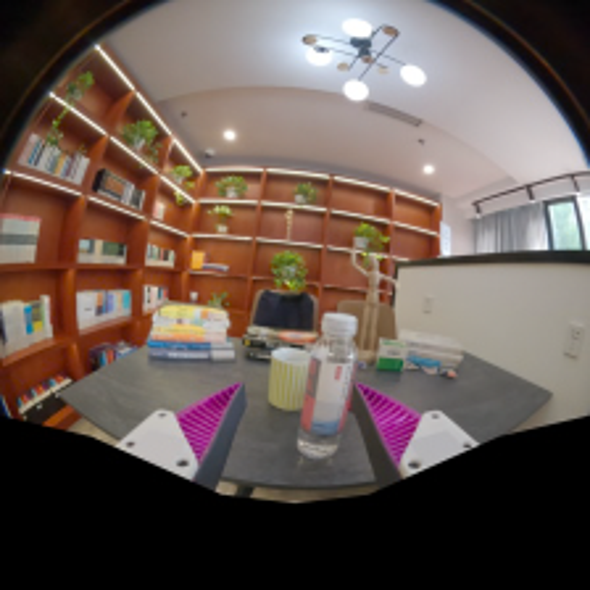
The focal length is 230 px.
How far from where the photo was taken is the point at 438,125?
117.5 centimetres

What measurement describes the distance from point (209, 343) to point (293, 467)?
1.355ft

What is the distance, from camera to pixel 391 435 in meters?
0.081

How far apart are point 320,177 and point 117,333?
2.731 m

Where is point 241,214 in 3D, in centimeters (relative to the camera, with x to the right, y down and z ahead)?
(-67.8, -96.7, 264.6)

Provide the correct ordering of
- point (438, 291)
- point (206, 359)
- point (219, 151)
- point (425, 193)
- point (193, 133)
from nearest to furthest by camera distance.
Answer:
point (206, 359)
point (438, 291)
point (193, 133)
point (219, 151)
point (425, 193)

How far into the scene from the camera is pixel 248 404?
37.0cm

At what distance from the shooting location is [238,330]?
2670 millimetres

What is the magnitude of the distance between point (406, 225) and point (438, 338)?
2.328m

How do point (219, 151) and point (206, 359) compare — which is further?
point (219, 151)

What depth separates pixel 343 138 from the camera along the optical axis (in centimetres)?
185.0

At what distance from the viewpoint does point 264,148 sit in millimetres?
2211

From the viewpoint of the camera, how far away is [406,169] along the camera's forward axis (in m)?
2.176

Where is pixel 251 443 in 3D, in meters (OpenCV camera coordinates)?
(-0.062, 0.206, 0.262)

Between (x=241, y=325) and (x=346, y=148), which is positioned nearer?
(x=346, y=148)

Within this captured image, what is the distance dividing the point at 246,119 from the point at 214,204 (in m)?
1.221

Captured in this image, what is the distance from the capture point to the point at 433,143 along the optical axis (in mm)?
1508

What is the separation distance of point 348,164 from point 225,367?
2644mm

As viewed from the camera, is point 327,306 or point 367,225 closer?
point 367,225

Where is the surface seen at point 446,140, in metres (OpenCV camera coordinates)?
(1.377, -1.403, 1.378)

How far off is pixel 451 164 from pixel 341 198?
1.474 meters

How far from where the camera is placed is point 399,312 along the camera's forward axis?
1.488 meters

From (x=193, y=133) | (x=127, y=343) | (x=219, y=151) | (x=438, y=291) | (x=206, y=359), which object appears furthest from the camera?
(x=219, y=151)
